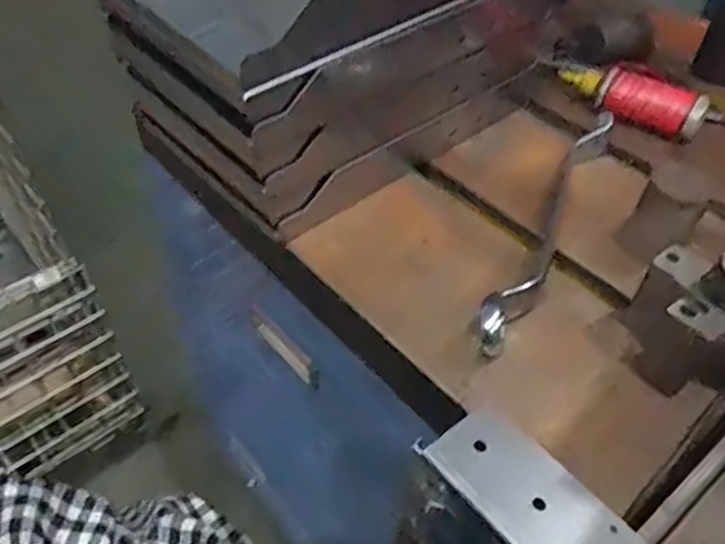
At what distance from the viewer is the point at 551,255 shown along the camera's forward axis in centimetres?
50.1

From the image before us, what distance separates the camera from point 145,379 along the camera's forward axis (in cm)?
110.6

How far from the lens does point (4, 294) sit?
33.60 inches

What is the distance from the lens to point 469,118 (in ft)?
1.907

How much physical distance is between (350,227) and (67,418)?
0.758m

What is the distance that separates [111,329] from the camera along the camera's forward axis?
996 mm

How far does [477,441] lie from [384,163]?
11.33 inches

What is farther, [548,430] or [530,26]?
[530,26]

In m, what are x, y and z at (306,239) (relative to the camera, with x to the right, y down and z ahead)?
(-0.045, -0.026, 0.523)

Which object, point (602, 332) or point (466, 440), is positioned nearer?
point (466, 440)

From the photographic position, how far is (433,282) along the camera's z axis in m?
0.489

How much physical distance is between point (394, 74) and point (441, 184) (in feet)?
0.356

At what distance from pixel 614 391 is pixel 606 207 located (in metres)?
0.180

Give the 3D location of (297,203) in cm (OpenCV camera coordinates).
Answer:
(-5.0, -5.2, 50.0)

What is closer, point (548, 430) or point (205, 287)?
point (548, 430)

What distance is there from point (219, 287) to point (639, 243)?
0.741 m

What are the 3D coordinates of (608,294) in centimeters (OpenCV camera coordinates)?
(18.0, 1.6, 48.7)

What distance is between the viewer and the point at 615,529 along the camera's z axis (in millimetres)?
281

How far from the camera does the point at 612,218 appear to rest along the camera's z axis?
21.44 inches

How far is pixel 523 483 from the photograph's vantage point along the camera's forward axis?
0.976 ft

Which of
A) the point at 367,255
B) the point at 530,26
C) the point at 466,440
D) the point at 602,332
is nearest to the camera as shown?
the point at 466,440

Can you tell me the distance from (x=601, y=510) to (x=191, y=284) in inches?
34.20

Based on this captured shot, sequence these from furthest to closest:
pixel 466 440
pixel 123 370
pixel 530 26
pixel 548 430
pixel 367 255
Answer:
pixel 123 370
pixel 530 26
pixel 367 255
pixel 548 430
pixel 466 440
